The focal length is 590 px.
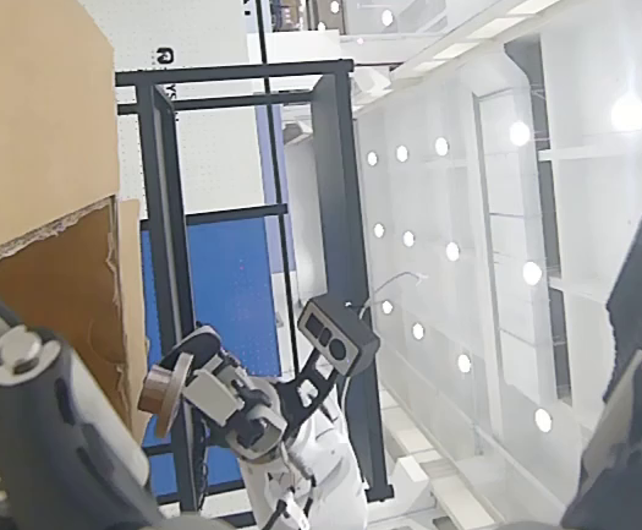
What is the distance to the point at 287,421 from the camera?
547 millimetres

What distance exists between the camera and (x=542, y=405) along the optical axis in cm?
487.7

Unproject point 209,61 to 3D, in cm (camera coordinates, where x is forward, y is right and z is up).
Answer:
(310.2, -60.8, 109.6)

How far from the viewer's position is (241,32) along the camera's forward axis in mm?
3110

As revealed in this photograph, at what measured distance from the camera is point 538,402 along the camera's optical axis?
4.889 m

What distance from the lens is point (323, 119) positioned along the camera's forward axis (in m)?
1.151

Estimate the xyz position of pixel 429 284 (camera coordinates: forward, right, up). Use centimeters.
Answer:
(621.8, 115.2, -20.6)

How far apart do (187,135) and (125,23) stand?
2.184ft

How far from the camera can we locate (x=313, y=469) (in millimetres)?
606

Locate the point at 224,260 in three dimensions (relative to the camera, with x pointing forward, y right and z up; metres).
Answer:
(3.290, -0.529, 0.031)

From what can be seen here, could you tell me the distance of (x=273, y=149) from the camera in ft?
10.768

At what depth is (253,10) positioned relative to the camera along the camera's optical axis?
312.1cm

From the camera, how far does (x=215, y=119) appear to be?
315.3 centimetres

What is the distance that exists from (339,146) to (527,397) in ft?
14.841
